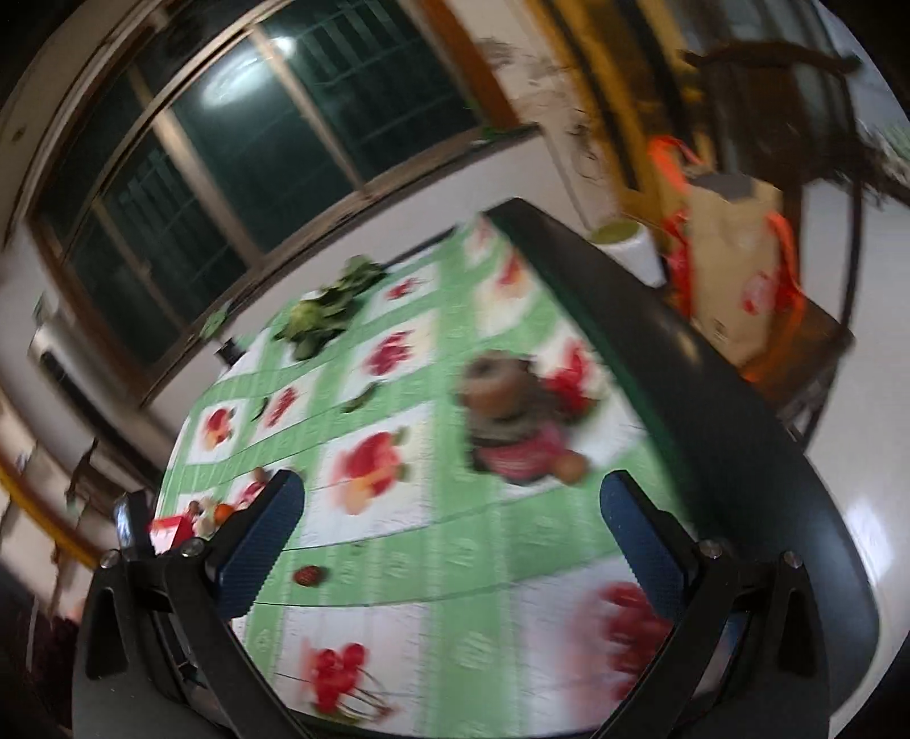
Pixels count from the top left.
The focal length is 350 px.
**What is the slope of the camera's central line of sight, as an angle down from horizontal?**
34 degrees

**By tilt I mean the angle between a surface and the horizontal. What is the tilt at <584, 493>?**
0 degrees

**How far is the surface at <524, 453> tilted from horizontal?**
88 degrees

